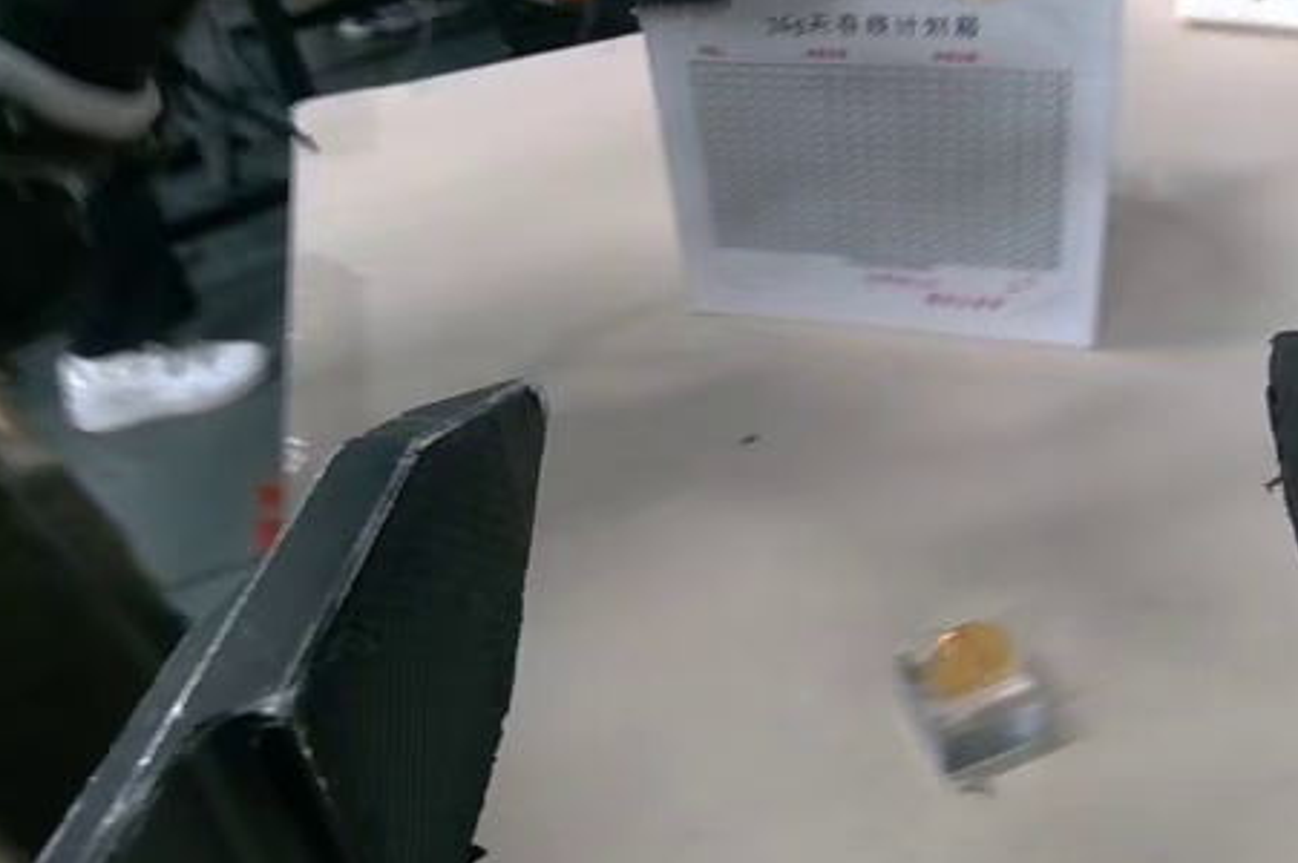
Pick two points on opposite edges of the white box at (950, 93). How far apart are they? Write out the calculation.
Real size ≈ 16.6 cm
Opposite edges: (653, 69), (1115, 107)
Size in pixels = √((1115 − 653)² + (107 − 69)²) = 464 px
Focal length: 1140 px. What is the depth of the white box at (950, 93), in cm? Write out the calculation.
Depth = focal length × real size / size in pixels = 1140 × 16.6 / 464 = 40.8 cm
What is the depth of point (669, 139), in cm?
43.3
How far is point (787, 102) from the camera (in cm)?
40.4
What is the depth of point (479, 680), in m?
0.083
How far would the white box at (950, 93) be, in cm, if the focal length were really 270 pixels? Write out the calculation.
Depth = focal length × real size / size in pixels = 270 × 16.6 / 464 = 9.7 cm
